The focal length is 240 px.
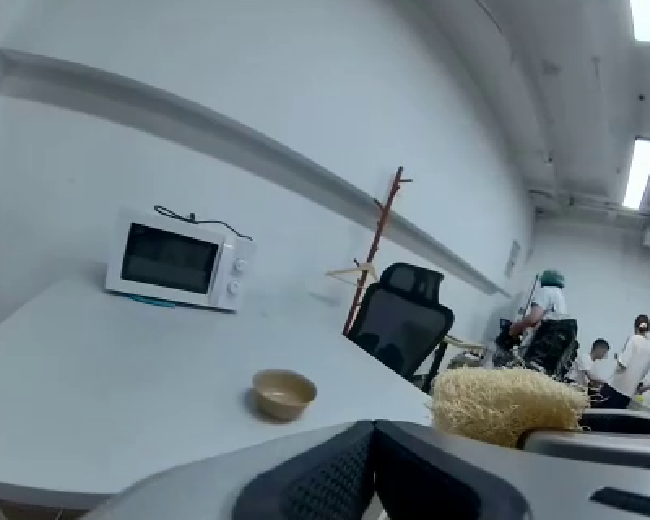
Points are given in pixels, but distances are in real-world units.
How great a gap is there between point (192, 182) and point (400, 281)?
3.659ft

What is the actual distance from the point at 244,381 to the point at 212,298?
402 mm

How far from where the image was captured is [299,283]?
4.941ft

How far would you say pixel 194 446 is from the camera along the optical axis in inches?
10.19

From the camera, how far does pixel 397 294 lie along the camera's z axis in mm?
1175

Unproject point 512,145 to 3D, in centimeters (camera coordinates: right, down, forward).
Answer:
(215.4, -148.4, 235.5)

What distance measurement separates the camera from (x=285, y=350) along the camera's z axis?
66.5 cm

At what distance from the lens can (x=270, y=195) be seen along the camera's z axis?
133.3 cm

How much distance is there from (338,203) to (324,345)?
98.8 centimetres

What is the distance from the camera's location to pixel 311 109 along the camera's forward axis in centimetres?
122.1

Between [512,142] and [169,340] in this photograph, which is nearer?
[169,340]

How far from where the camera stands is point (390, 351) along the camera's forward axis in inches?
40.78

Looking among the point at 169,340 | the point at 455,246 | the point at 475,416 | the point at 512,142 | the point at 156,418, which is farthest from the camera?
the point at 512,142

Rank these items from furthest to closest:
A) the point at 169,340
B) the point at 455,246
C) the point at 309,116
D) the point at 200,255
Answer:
the point at 455,246
the point at 309,116
the point at 200,255
the point at 169,340

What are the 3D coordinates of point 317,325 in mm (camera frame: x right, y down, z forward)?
(-35, 273, 1002)

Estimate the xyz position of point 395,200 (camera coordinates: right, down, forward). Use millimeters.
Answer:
(460, -407, 1597)

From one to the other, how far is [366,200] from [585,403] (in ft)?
5.266

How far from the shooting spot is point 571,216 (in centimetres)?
277.5

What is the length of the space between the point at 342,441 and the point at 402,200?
5.587 feet

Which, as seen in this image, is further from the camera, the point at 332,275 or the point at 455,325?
the point at 455,325

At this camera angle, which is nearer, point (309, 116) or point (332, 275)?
point (309, 116)

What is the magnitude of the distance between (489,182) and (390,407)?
2630mm

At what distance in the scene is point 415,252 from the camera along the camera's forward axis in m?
1.965
